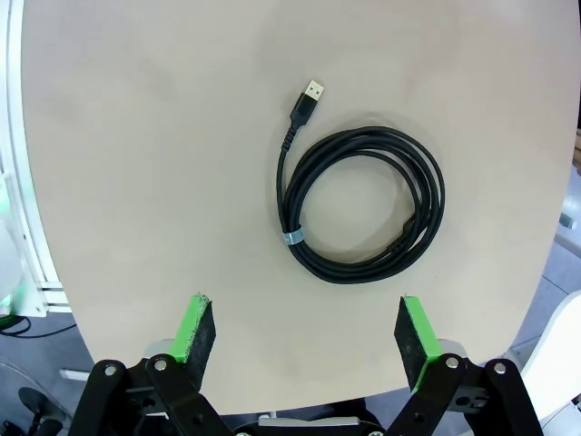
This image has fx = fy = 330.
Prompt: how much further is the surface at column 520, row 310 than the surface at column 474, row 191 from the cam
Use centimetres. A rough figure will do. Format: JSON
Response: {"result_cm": 9}

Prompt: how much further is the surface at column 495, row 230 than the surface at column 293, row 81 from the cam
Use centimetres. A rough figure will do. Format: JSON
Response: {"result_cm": 9}

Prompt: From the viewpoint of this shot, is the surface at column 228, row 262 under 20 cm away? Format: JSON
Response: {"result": false}

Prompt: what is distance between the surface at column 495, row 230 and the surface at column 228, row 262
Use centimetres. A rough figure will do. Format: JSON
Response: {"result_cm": 28}

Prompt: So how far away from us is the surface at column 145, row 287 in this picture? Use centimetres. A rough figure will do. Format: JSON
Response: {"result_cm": 28}

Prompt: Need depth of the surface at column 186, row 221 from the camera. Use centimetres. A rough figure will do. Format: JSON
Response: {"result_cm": 26}

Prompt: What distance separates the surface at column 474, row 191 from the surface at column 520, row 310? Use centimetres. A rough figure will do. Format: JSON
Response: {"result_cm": 24}

